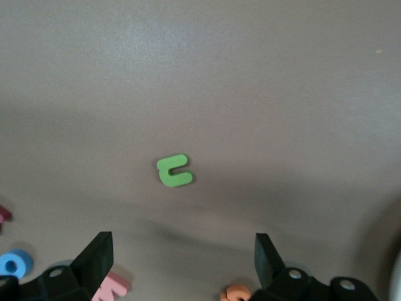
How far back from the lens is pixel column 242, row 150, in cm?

19.4 centimetres

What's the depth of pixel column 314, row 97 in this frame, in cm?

18.7 centimetres

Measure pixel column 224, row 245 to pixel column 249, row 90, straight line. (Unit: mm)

129 millimetres

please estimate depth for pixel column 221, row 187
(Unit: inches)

7.8 inches

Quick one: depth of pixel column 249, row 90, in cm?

18.8 centimetres

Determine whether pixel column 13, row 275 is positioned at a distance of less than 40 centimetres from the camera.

yes

